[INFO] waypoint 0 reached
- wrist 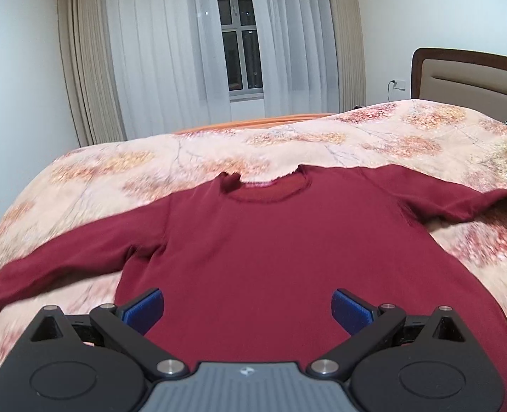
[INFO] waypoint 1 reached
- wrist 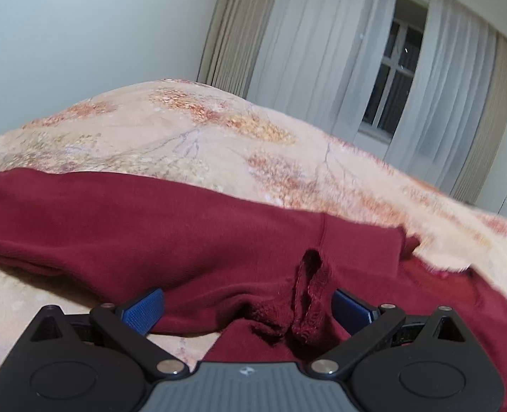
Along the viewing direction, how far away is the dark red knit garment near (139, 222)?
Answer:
17.1 centimeters.
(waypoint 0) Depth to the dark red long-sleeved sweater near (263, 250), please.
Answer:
30.3 centimeters.
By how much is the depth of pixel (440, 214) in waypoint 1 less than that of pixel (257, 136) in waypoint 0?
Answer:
28.4 centimeters.
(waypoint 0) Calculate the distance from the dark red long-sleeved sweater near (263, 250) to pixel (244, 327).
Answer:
11.3 centimeters.
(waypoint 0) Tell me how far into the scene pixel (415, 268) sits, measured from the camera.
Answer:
25.0 centimeters.
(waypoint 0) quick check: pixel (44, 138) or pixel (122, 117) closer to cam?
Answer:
Pixel (44, 138).
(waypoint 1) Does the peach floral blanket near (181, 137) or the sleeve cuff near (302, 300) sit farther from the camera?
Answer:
The peach floral blanket.
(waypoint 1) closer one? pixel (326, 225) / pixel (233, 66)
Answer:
Pixel (326, 225).
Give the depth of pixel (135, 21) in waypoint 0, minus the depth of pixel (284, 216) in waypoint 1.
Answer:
171.2 centimeters.
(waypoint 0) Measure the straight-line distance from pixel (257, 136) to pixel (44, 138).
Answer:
202.9 centimeters.
